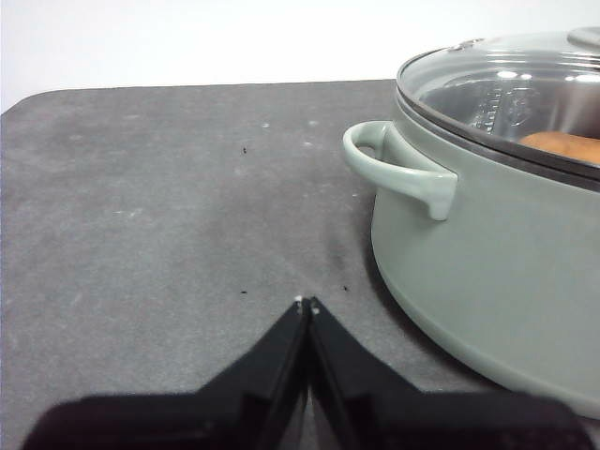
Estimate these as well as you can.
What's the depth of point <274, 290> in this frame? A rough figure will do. 30 cm or so.
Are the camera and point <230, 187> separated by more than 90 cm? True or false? False
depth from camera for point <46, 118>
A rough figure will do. Roughly 61 cm.
